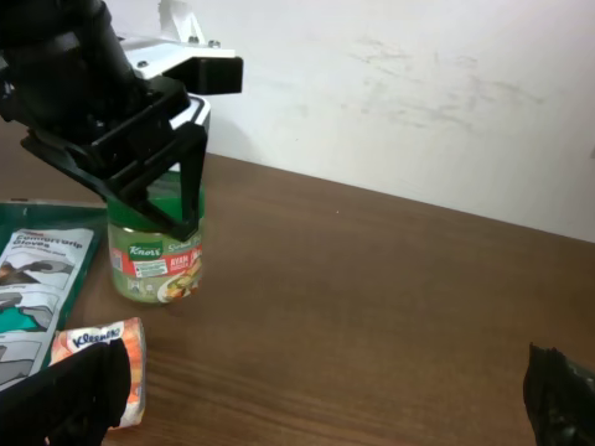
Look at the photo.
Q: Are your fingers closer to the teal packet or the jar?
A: Of the teal packet and the jar, the one closer to the gripper's fingertips is the jar.
